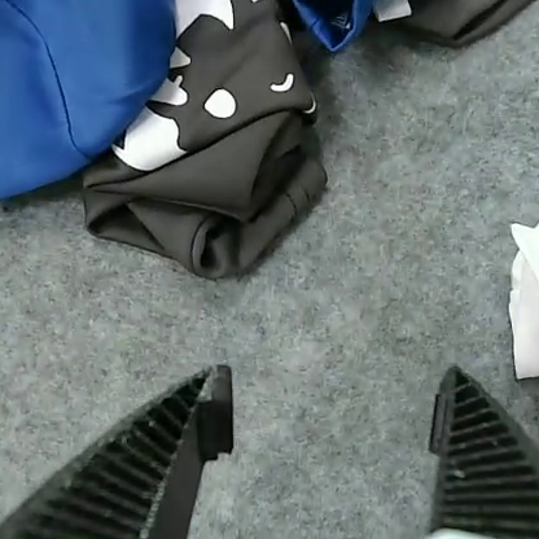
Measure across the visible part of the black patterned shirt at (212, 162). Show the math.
Actual size ≈ 9.5 cm
Edge pixels: (166, 255), (284, 22)
Size in the image = √((284 − 166)² + (255 − 22)²) = 261 px
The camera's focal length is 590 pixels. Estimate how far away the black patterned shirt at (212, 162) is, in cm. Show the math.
Depth = focal length × actual size / size in the image = 590 × 9.5 / 261 = 21.5 cm
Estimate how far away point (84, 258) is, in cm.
23.8
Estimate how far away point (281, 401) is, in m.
0.22
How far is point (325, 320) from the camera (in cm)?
22.3
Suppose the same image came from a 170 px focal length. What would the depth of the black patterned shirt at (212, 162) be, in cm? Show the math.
Depth = focal length × actual size / size in the image = 170 × 9.5 / 261 = 6.2 cm
